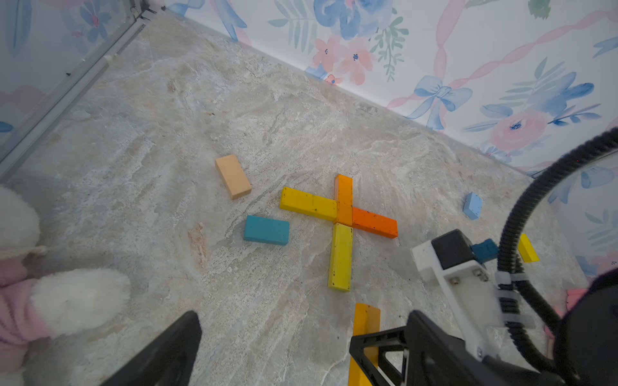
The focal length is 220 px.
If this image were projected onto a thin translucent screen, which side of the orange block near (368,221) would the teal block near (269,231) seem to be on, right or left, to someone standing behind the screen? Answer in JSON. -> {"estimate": "right"}
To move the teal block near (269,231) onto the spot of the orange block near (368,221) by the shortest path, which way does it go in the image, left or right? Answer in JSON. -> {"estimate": "right"}
